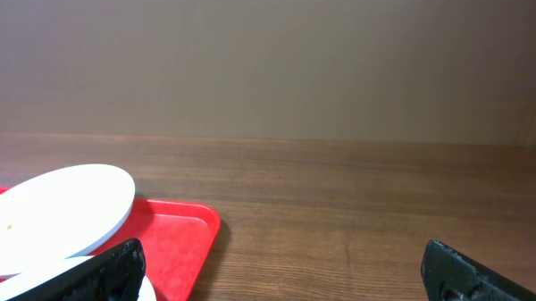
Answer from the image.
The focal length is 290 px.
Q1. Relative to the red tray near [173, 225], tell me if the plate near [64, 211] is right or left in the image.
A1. left

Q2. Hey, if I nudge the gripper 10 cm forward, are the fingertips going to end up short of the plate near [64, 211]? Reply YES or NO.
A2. YES

